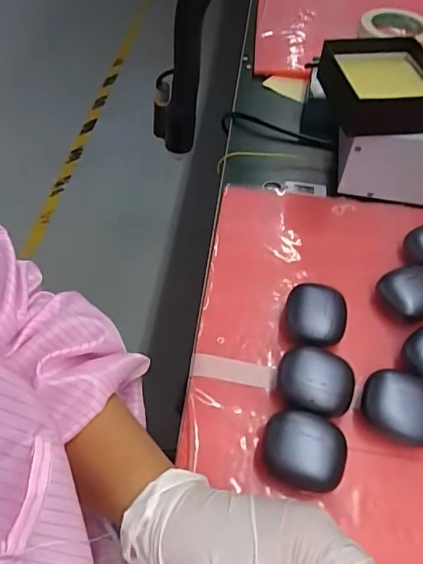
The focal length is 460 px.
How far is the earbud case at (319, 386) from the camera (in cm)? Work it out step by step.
Edges: (275, 382), (355, 382)
Real span: about 6.2 cm
Span in the image = 355 - 275 = 80 px
Distance from the camera = focal length * real span / span in the image = 460 * 6.2 / 80 = 35.6 cm
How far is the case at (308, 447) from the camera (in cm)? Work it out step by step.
Edges: (259, 452), (347, 452)
Real span: about 6.1 cm
Span in the image = 347 - 259 = 88 px
Distance from the camera = focal length * real span / span in the image = 460 * 6.1 / 88 = 31.9 cm
